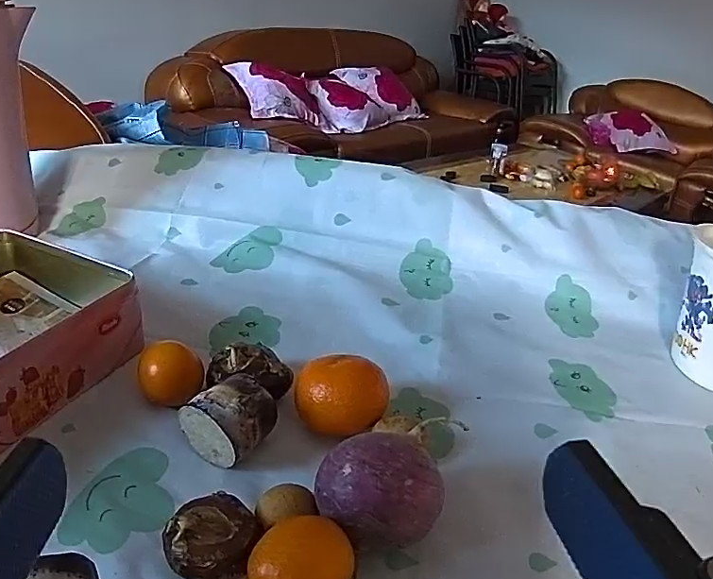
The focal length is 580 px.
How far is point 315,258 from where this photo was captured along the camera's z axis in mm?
469

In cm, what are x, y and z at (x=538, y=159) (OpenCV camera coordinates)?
(76.9, -53.7, 230.4)

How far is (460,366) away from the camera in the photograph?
0.356 m

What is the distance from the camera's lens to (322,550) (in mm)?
191

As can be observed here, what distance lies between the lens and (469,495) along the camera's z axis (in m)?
0.260

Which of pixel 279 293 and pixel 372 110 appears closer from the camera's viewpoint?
pixel 279 293

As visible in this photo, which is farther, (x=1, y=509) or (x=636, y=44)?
(x=636, y=44)

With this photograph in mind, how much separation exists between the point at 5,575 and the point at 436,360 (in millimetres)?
306

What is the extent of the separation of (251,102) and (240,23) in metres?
0.822

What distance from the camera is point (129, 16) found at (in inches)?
96.67

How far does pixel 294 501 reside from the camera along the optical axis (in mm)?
221

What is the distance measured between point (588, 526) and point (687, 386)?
33.0 cm

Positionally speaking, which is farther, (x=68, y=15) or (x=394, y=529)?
(x=68, y=15)

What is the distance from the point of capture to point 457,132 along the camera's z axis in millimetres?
3115

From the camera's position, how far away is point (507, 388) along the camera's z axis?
0.339 metres

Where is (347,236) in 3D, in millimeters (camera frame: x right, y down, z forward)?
(-8, -45, 491)

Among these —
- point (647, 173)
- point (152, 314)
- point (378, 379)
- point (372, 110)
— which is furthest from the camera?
point (372, 110)

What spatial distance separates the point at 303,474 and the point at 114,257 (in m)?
0.279

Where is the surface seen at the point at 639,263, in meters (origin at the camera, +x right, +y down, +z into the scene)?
(0.242, -0.021, 0.452)

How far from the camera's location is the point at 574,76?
3999 mm

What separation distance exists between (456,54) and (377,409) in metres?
4.325

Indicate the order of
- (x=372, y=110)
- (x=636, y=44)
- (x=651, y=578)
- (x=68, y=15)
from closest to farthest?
(x=651, y=578), (x=68, y=15), (x=372, y=110), (x=636, y=44)

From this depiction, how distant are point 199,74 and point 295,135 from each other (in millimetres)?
647
